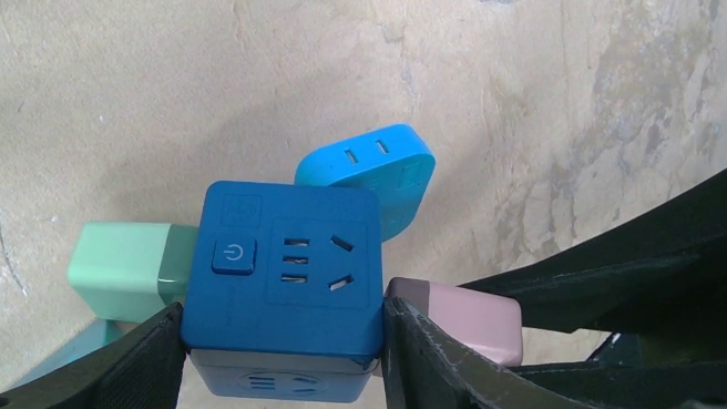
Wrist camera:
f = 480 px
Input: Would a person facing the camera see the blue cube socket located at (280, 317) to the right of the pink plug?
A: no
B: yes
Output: B
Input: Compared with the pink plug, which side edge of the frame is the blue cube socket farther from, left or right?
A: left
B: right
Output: B
